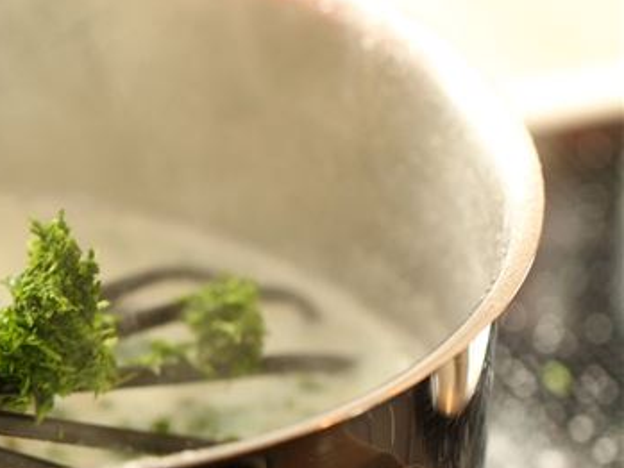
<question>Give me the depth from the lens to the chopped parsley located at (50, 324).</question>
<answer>44.5 cm or so.</answer>
